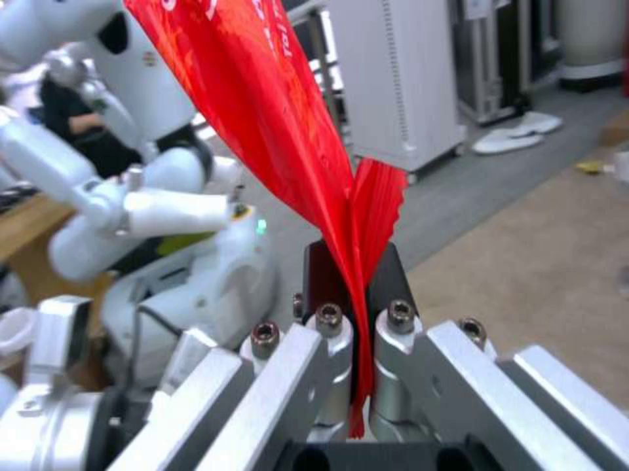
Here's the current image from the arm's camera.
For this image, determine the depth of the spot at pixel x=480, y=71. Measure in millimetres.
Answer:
1596mm
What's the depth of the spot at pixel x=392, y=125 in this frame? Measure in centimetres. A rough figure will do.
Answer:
145cm
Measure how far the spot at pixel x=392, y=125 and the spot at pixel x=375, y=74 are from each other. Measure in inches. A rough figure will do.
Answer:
8in
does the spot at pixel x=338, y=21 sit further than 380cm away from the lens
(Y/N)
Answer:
N
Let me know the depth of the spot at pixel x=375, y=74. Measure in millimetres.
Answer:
1450mm
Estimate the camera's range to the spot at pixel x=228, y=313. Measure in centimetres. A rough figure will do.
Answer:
93cm
